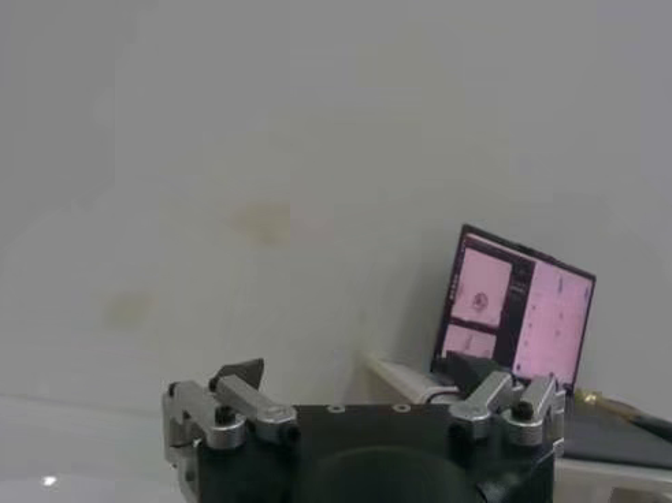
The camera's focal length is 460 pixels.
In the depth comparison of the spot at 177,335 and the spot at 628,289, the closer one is the spot at 177,335.
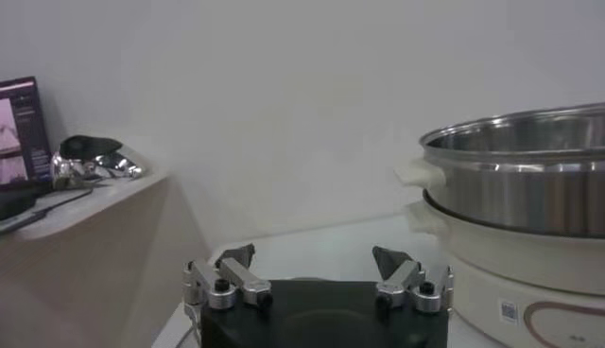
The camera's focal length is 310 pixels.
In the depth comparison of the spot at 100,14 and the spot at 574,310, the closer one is the spot at 574,310.
